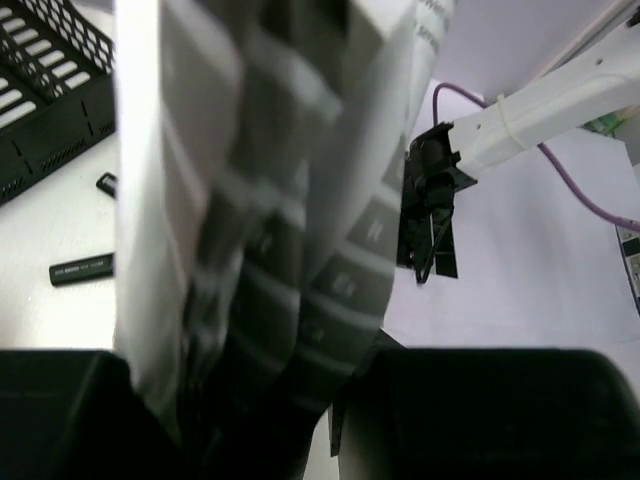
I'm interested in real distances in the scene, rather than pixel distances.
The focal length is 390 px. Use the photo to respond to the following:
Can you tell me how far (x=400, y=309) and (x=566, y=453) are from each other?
0.53 meters

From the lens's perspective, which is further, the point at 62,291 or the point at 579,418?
the point at 62,291

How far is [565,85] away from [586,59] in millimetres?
27

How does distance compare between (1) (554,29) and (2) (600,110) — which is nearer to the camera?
(2) (600,110)

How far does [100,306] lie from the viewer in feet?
1.42

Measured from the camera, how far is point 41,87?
48.0cm

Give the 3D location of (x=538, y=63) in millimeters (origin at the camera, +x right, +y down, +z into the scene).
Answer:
(410, -327, 705)

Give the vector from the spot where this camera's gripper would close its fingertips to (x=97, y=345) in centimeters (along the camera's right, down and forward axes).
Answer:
(-22.4, 9.2, 26.7)

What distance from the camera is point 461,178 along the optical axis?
485mm

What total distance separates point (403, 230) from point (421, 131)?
0.21 meters

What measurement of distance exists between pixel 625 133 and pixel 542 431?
1106mm

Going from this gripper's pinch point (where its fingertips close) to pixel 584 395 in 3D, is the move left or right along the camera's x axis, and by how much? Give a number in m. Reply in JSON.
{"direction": "right", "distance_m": 0.027}

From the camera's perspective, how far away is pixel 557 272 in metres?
0.66

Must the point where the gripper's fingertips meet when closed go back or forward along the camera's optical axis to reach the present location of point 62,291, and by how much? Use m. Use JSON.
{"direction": "forward", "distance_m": 0.276}

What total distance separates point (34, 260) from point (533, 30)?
802 millimetres

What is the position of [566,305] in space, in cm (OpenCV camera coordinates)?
(41.7, 10.1, 63.8)

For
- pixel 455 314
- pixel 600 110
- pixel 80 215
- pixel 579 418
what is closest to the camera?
pixel 579 418

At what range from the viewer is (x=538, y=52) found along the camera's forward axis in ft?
2.25

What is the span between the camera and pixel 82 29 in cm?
48.4

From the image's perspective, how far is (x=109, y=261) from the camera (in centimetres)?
43.8

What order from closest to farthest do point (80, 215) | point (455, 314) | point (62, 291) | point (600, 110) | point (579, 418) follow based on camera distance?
point (579, 418), point (600, 110), point (62, 291), point (80, 215), point (455, 314)

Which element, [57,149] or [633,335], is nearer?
[57,149]

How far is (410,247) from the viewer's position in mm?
575

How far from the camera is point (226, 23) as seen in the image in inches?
1.90

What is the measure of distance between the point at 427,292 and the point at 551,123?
0.871ft

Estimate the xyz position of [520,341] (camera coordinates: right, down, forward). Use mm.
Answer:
(310, 146, 581)

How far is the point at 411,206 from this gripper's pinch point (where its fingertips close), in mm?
440
